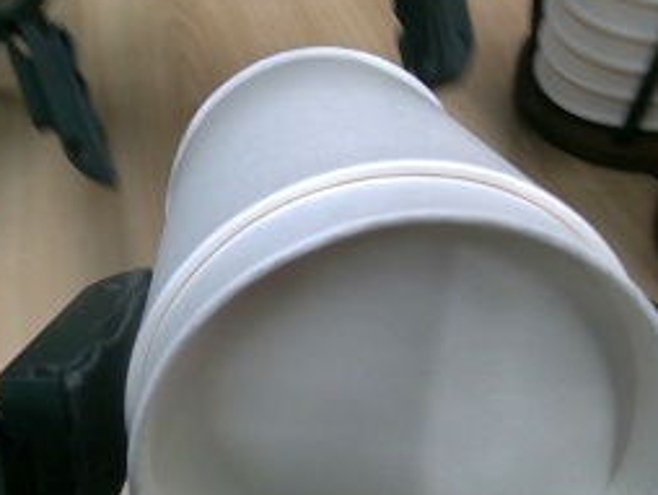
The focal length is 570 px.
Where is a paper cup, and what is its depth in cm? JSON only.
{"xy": [408, 421], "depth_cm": 6.8}
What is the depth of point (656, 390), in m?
0.066
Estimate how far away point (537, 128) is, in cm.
25.2
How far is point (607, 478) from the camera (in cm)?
7.3
